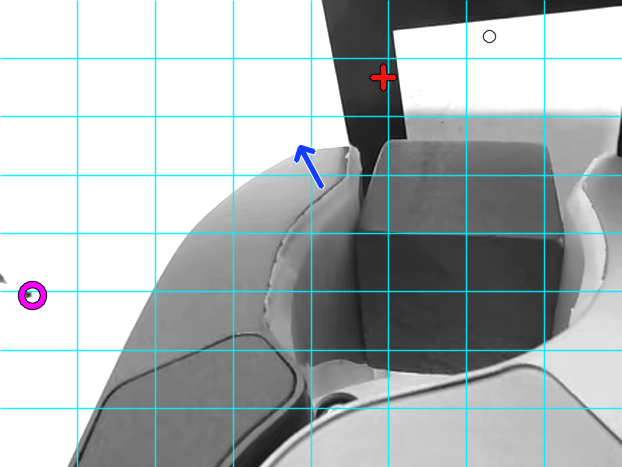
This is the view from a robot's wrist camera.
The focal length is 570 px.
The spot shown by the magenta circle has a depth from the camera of 26 centimetres.
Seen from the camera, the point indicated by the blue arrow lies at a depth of 18 centimetres.
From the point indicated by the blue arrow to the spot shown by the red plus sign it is 4 centimetres.
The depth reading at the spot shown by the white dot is 15 centimetres.
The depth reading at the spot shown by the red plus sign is 16 centimetres.
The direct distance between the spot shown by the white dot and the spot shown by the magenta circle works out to 22 centimetres.
